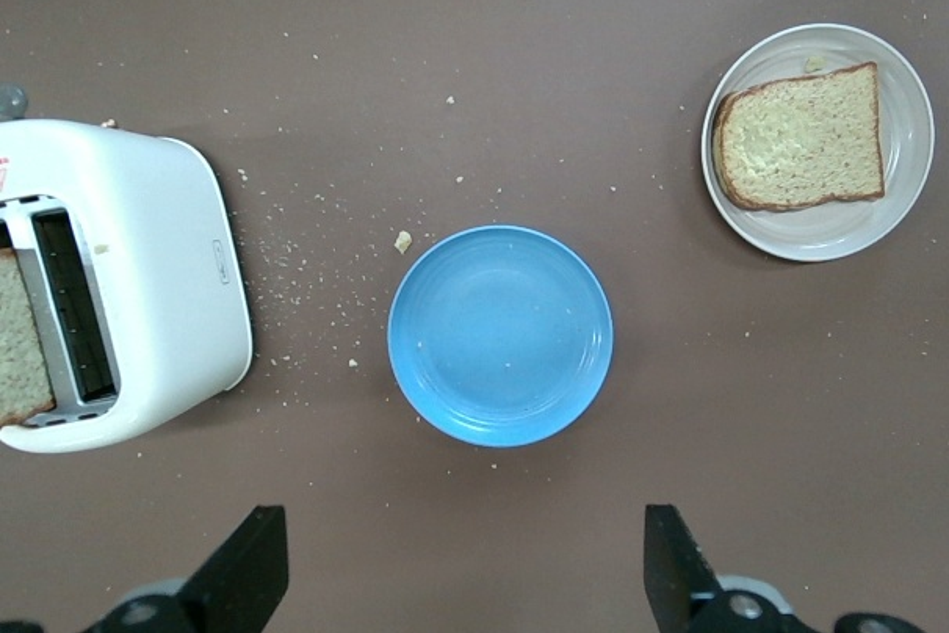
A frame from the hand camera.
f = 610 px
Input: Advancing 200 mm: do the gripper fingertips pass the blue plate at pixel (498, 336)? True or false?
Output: False
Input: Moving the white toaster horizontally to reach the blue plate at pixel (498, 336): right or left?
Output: right
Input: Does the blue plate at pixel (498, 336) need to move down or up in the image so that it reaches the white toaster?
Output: up
